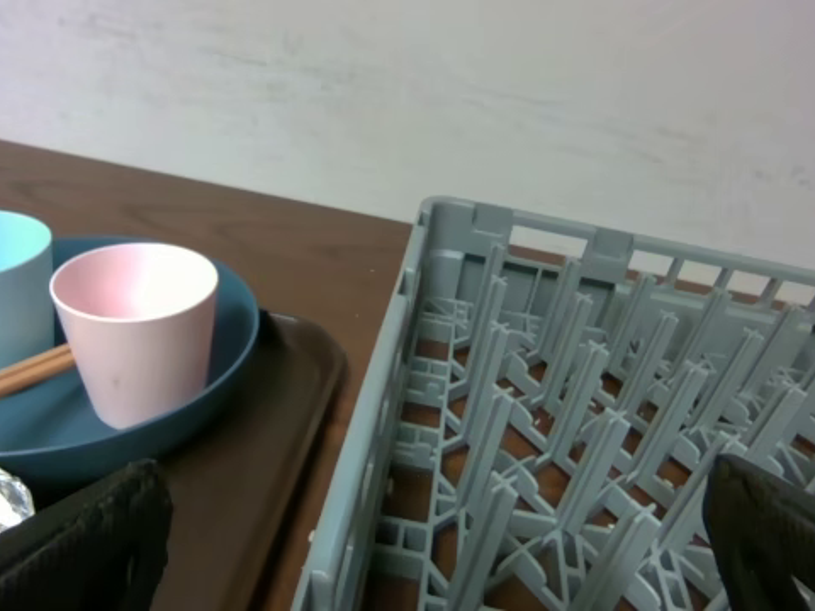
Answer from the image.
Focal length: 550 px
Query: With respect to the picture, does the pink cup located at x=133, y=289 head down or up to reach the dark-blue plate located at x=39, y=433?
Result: Down.
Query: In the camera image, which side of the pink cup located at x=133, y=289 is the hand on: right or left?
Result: Right.
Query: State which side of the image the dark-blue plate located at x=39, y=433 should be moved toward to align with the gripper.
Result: Right.
